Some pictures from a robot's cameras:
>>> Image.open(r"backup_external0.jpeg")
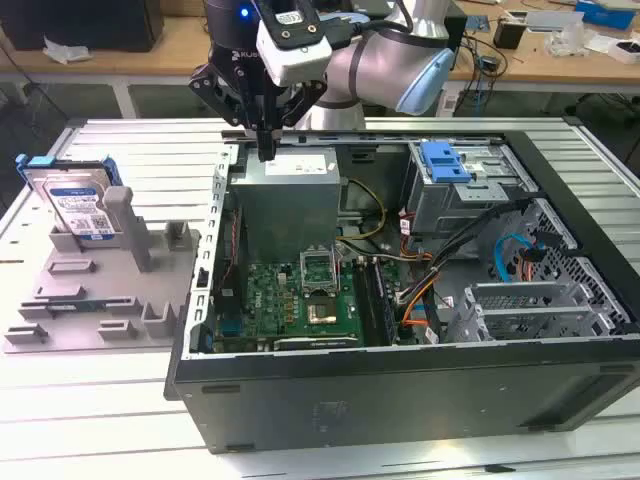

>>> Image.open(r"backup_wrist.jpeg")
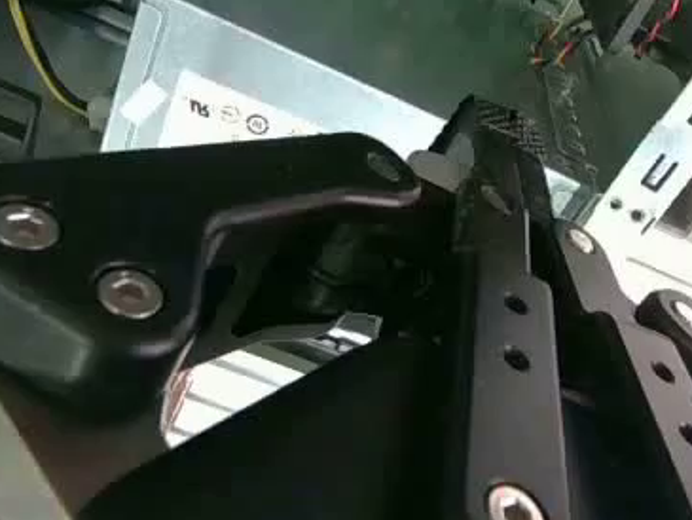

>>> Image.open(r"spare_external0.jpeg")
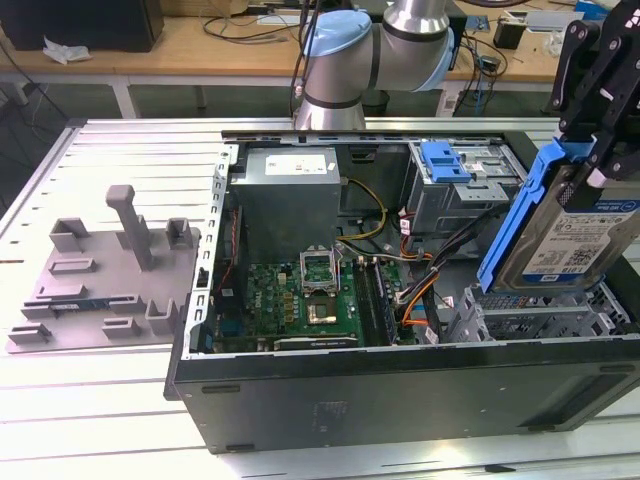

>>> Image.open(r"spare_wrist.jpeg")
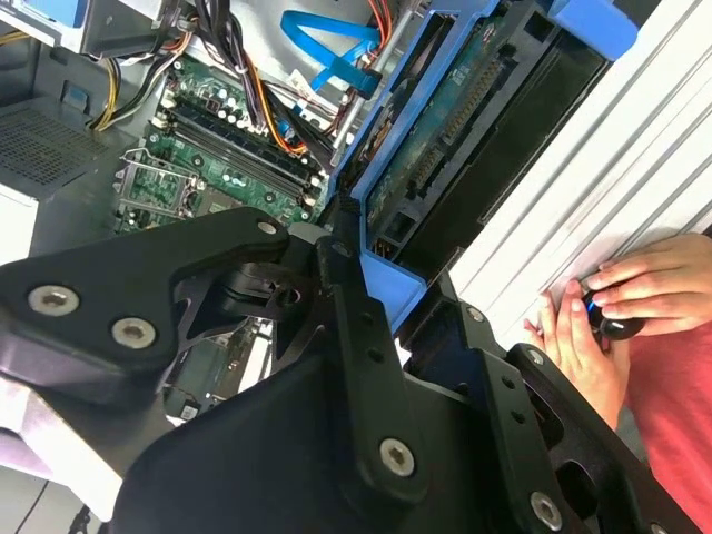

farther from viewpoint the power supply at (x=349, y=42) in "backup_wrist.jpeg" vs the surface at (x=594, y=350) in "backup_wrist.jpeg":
The power supply at (x=349, y=42) in "backup_wrist.jpeg".
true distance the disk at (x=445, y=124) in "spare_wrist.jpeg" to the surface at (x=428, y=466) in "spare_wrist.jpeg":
8 cm.
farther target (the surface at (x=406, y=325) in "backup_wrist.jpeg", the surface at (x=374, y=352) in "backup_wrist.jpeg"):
The surface at (x=406, y=325) in "backup_wrist.jpeg".
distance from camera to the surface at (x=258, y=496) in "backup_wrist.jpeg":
7 cm.
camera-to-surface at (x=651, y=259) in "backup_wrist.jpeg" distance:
42 cm.
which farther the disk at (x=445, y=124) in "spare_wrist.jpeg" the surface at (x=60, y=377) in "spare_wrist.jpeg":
The disk at (x=445, y=124) in "spare_wrist.jpeg".
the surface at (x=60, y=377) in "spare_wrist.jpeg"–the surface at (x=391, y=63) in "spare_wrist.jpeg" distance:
24 cm.
